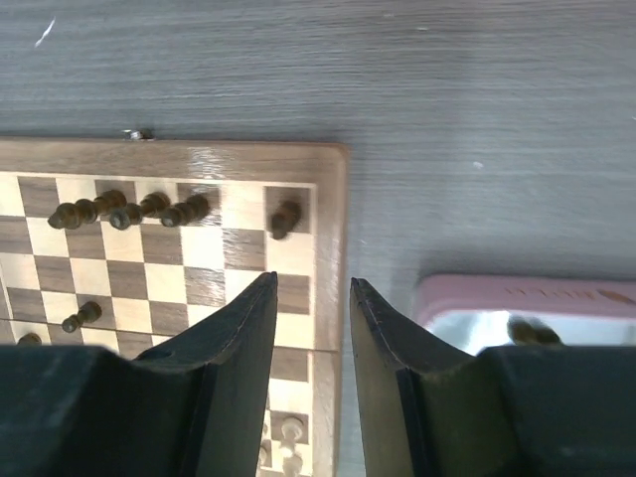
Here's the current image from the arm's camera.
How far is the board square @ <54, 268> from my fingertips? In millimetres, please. 246 millimetres.
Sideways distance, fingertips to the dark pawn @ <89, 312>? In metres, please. 0.17 metres left.
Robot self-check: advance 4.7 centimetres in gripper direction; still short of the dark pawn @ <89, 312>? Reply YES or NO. YES.
